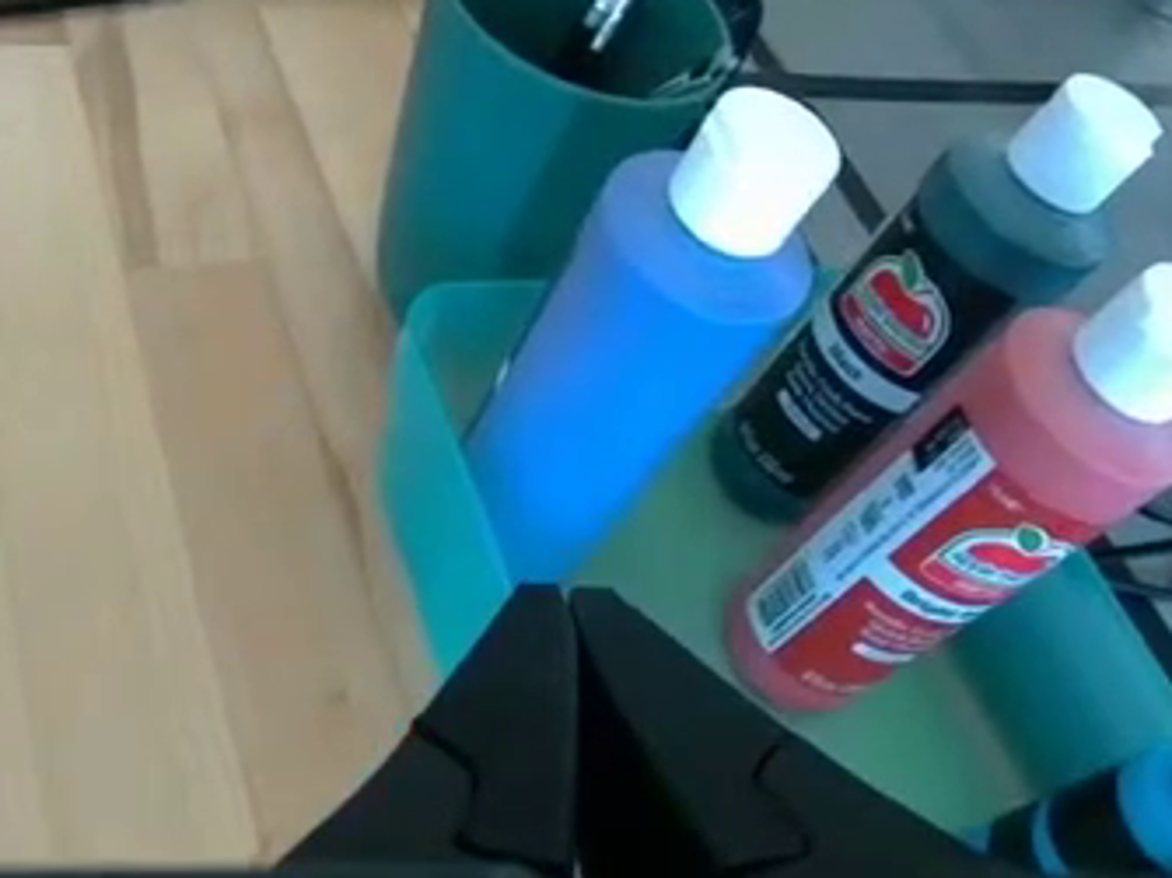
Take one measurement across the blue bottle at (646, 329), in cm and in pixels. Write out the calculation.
Real size ≈ 4.4 cm
Endpoints: (569, 262), (722, 395)
Size in the image = √((722 − 569)² + (395 − 262)²) = 203 px
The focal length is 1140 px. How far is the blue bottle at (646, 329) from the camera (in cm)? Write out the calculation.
Depth = focal length × real size ÷ size in the image = 1140 × 4.4 ÷ 203 = 24.7 cm
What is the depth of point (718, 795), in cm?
6.7
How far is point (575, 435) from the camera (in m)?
0.27
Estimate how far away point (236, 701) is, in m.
0.29
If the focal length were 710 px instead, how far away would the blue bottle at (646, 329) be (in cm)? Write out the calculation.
Depth = focal length × real size ÷ size in the image = 710 × 4.4 ÷ 203 = 15.4 cm
